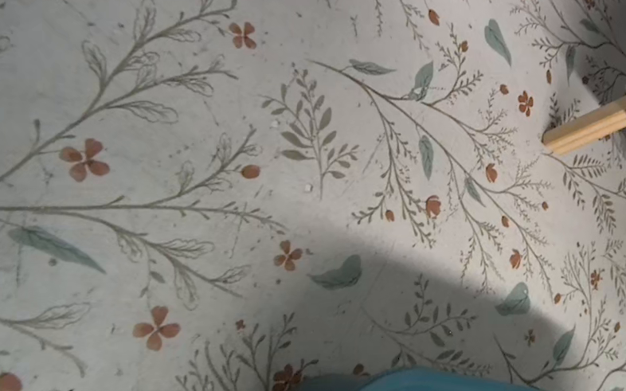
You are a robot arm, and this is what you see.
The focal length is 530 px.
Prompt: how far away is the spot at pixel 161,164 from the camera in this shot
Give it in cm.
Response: 23.2 centimeters

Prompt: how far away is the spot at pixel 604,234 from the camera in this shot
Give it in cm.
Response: 37.9 centimeters

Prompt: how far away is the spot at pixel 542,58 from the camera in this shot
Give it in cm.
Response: 35.4 centimeters

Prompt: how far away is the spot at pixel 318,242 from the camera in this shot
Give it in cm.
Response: 26.1 centimeters

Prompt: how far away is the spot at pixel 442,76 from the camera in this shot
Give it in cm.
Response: 30.5 centimeters

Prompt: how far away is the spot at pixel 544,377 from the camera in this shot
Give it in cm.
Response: 33.5 centimeters

